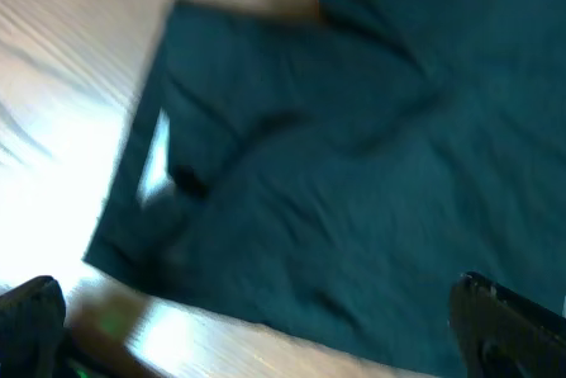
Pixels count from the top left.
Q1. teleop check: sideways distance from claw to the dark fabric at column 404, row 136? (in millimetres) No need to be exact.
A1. Should be 135 millimetres to the right.

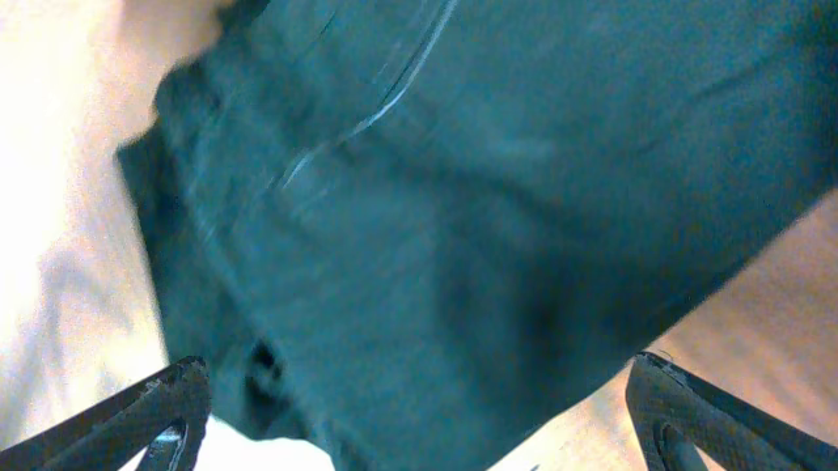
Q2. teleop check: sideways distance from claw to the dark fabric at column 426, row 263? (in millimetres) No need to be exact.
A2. Should be 4 millimetres to the right.

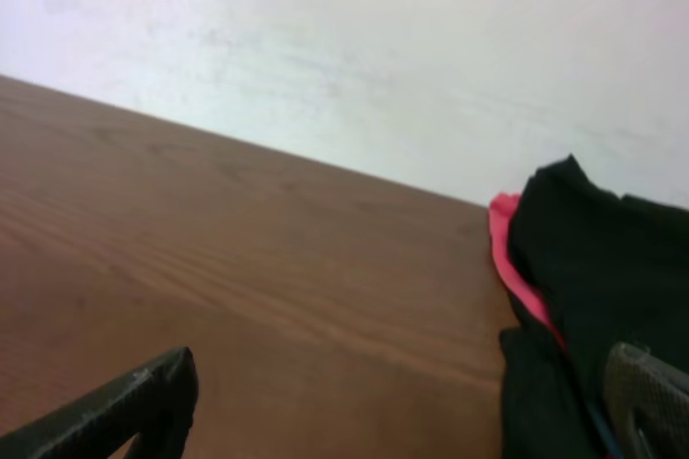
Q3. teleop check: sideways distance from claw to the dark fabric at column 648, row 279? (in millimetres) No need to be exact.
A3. Should be 264 millimetres to the right.

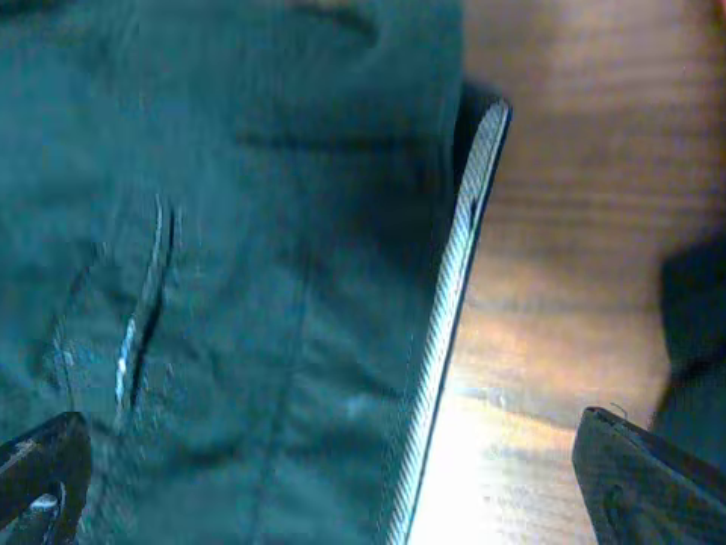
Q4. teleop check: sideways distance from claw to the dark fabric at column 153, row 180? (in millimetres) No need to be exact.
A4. Should be 70 millimetres to the left.

